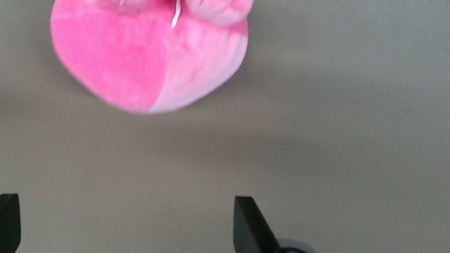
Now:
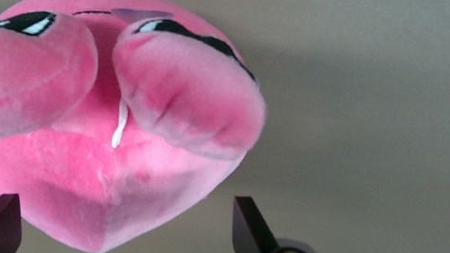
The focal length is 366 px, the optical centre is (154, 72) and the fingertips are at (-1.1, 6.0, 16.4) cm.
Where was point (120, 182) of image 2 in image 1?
[175, 47]
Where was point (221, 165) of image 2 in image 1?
[228, 52]
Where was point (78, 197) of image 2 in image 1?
[150, 58]
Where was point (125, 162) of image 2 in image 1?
[178, 36]
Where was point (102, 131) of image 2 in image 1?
[166, 17]
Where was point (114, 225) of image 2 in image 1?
[169, 76]
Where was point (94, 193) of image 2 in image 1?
[161, 54]
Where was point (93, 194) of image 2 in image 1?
[160, 54]
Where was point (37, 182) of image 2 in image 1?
[124, 52]
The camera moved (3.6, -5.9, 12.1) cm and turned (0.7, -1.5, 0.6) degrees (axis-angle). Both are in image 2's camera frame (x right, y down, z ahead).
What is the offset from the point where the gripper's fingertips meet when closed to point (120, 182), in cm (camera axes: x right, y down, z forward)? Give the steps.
Match in image 1: (175, 47)
Lens distortion: small
Corrected for the turn = (175, 47) rotated by (-0.7, 1.5, -0.6) degrees = (184, 51)
Shift in y = 51 - 182 = -131 px
Pixels from centre = 51 - 72 = -21 px
Depth = (focal length * move down - pixels from centre * move ahead) / shift = (366 * (-5.9) - (-21) * 12.1) / (-131) = (-2159.4 - (-254.1)) / (-131) = -1905.3 / (-131) = 14.5 cm
Right of the camera = (x - centre x) * depth / focal length = (120 - 154) * 14.5 / 366 = -1.3 cm
Down from the camera = (y - centre y) * depth / focal length = (182 - 72) * 14.5 / 366 = 4.4 cm
From the fingertips = (right, down, depth) - fingertips = (-1.3, 4.4, 14.5) - (-1.1, 6.0, 16.4) = (-0.2, -1.6, -1.9) cm
If I closed now, would that point be between the fingertips? maybe
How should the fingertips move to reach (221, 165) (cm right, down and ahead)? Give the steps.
Match in image 1: (228, 52)
Lens distortion: small
Corrected for the turn = (228, 52) rotated by (-0.7, 1.5, -0.6) degrees = (238, 56)
Shift in y = 56 - 165 = -109 px
Pixels from centre = 56 - 72 = -16 px
Depth = (focal length * move down - pixels from centre * move ahead) / shift = (366 * (-5.9) - (-16) * 12.1) / (-109) = (-2159.4 - (-193.6)) / (-109) = -1965.8 / (-109) = 18.0 cm
Right of the camera = (x - centre x) * depth / focal length = (221 - 154) * 18.0 / 366 = 3.3 cm
Down from the camera = (y - centre y) * depth / focal length = (165 - 72) * 18.0 / 366 = 4.6 cm
From the fingertips = (right, down, depth) - fingertips = (3.3, 4.6, 18.0) - (-1.1, 6.0, 16.4) = (4.4, -1.4, 1.6) cm
If I closed now, would that point be between the fingertips? no
